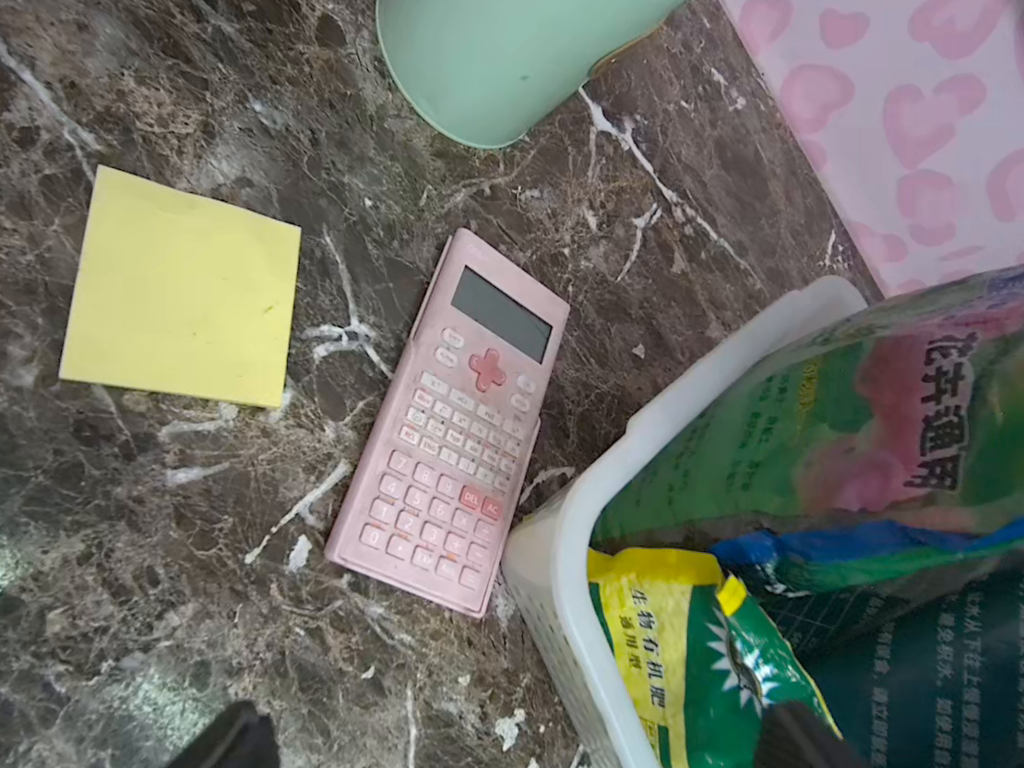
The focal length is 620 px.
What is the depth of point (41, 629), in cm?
21.0
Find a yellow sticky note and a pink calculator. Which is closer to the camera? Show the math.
Yellow sticky note: at (183, 300), depth ≈ 24.1 cm
Pink calculator: at (422, 523), depth ≈ 27.6 cm
Depths: 24.1 < 27.6
Answer: yellow sticky note
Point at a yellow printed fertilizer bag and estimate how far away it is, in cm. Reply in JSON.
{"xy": [706, 662], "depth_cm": 21.1}
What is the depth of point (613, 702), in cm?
20.9
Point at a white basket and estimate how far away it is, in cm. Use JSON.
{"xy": [558, 593], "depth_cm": 20.9}
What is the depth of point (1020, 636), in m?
0.210
